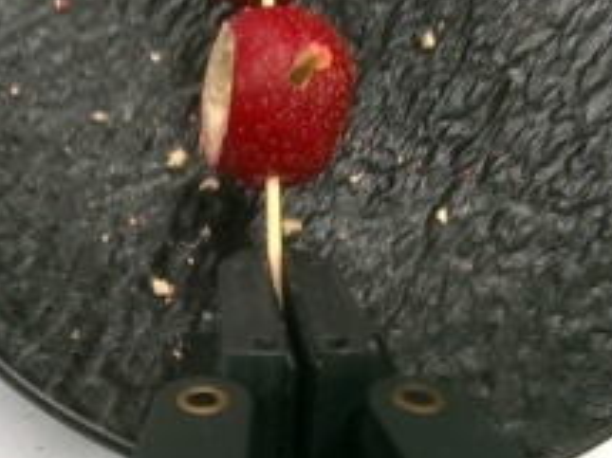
What distance separates the thin wooden skewer from the camera? 4.0 in
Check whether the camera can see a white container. No
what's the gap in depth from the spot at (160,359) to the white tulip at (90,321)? Not in the image
Where in the image do you see a round black plate, and how far from the camera (in inches)? (573,180), 6.2 in
